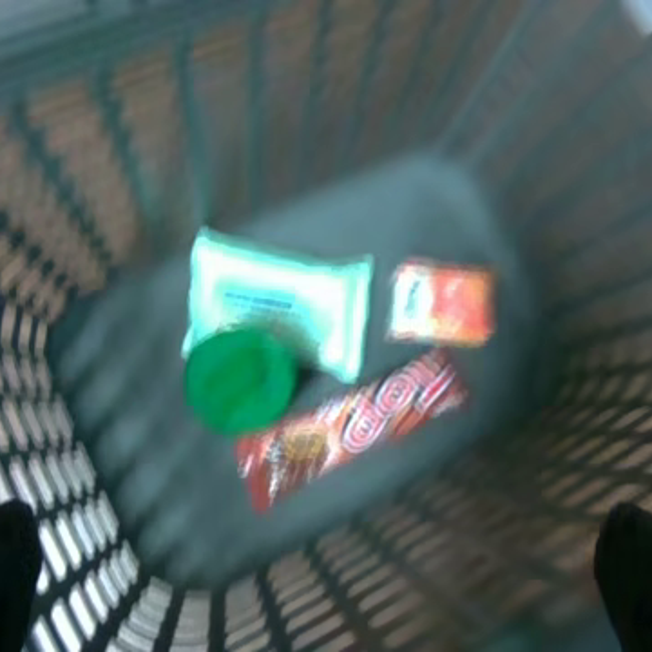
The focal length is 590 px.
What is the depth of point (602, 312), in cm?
41.7
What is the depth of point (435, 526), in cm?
33.5
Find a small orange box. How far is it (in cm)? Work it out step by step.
Position in the image: (444, 292)
Edges: (393, 299), (493, 308)
Apparent size = sqrt((493 - 393)**2 + (308 - 299)**2) = 100 px
Actual size ~ 7.8 cm
Distance = focal length * actual size / apparent size = 590 * 7.8 / 100 = 46.0 cm
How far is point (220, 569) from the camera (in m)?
0.405
